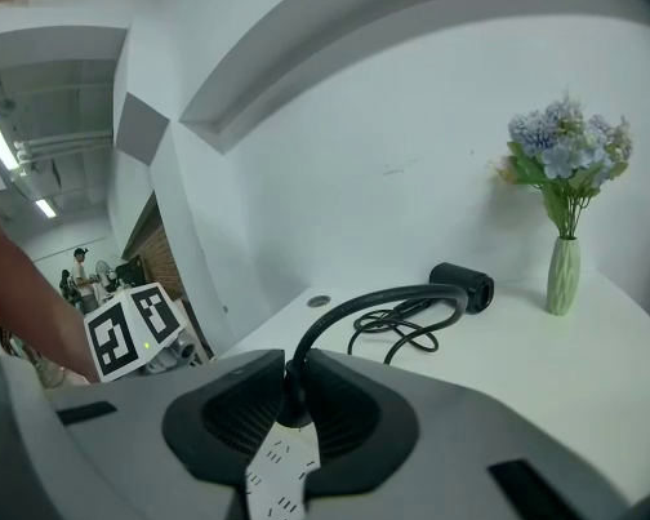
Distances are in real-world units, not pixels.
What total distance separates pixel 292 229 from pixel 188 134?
55.5 centimetres

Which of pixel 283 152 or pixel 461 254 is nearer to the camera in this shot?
pixel 461 254

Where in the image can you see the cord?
[388, 294]

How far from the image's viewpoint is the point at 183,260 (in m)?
0.734

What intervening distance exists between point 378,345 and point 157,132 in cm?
103.3

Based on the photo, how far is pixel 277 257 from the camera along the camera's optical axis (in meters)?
0.703

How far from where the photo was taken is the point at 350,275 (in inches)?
22.69

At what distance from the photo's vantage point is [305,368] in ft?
0.338

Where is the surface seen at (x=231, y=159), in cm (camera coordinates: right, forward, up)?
(-36.6, 66.5, 40.4)

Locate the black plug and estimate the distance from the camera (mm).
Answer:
(295,401), 103 mm

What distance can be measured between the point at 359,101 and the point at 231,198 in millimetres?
577

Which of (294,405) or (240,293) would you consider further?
(240,293)

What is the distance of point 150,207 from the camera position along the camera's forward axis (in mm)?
1139

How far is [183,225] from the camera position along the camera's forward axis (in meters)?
0.631

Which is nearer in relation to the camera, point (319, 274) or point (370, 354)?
point (370, 354)

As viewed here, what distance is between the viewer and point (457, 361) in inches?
9.56

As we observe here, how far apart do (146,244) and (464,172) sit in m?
2.726

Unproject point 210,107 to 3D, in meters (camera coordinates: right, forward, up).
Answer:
(-0.410, 0.532, 0.571)

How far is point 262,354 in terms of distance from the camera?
101 millimetres
